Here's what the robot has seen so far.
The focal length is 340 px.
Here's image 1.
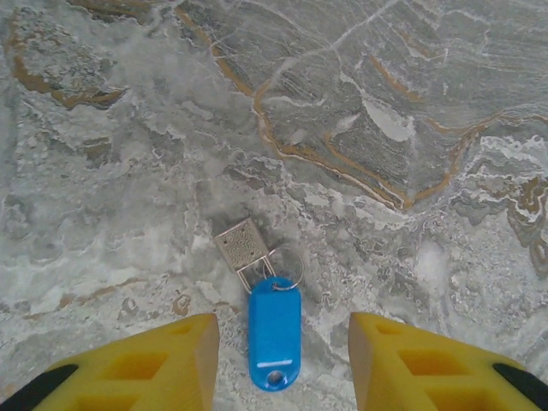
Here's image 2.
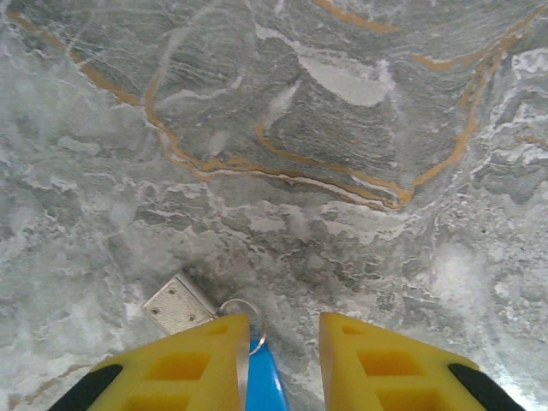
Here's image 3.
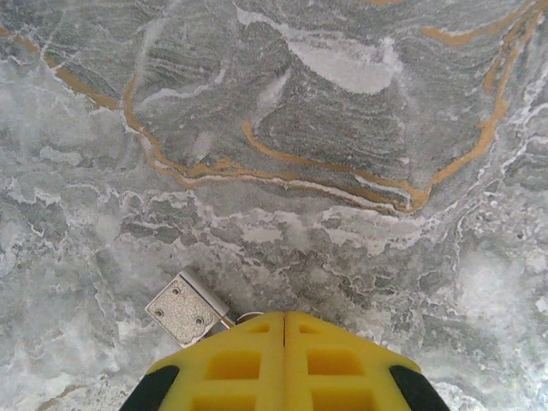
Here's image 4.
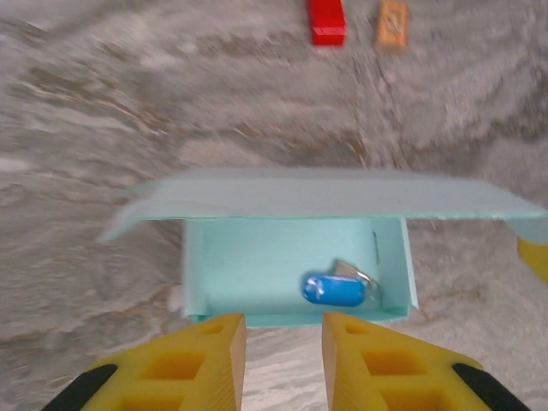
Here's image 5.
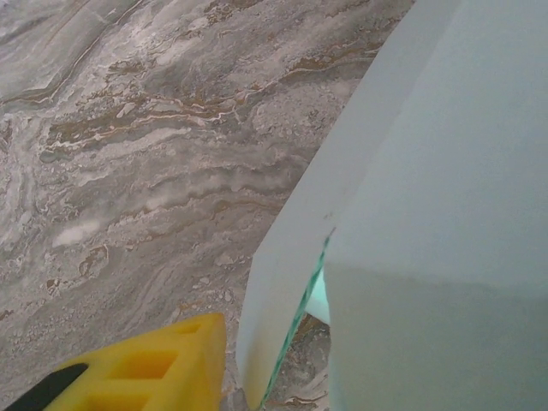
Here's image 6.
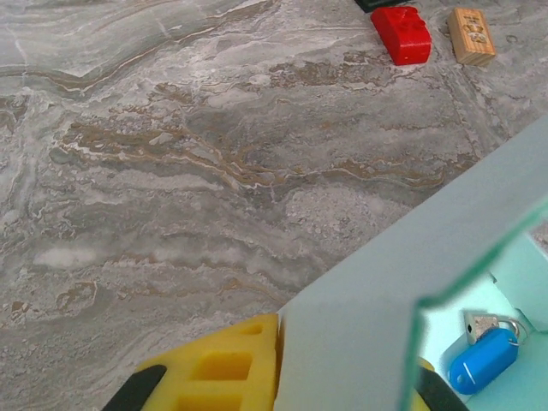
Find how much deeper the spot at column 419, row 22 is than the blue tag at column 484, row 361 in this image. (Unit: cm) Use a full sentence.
The difference in camera distance, the spot at column 419, row 22 minus the blue tag at column 484, row 361, is 10.3 cm.
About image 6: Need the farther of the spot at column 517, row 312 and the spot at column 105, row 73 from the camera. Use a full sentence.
Between the spot at column 517, row 312 and the spot at column 105, row 73, the greater distance from the camera belongs to the spot at column 105, row 73.
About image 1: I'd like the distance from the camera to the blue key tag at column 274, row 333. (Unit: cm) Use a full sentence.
The depth of the blue key tag at column 274, row 333 is 13.8 cm.
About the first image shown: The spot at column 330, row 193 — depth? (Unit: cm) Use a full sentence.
The distance between the camera and the spot at column 330, row 193 comes out to 14.9 cm.
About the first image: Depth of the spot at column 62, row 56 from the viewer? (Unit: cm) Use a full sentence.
The image puts the spot at column 62, row 56 at a depth of 13.8 cm.
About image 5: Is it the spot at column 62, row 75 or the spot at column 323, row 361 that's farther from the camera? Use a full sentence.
Out of the spot at column 62, row 75 and the spot at column 323, row 361, the one further from the camera is the spot at column 62, row 75.
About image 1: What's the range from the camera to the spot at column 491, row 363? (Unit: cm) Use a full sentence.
From where the picture was taken, the spot at column 491, row 363 is about 6.2 cm away.
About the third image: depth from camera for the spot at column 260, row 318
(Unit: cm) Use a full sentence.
As far as I can tell, the spot at column 260, row 318 is 8.5 cm from the camera.
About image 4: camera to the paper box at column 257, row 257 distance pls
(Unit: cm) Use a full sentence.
As far as I can tell, the paper box at column 257, row 257 is 26.7 cm from the camera.
